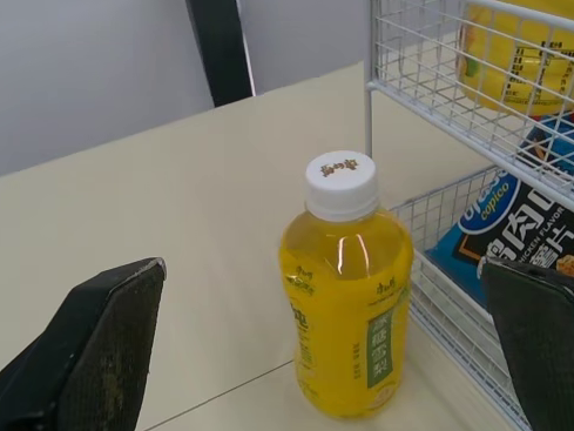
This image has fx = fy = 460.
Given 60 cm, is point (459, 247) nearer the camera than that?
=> Yep.
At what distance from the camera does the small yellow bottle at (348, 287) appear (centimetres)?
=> 19.4 cm.
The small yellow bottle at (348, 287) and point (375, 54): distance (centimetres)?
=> 12.1 cm.
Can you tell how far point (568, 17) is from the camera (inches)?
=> 7.0 in.
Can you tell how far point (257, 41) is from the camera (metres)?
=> 0.746 m.
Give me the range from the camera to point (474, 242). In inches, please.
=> 11.0 in.
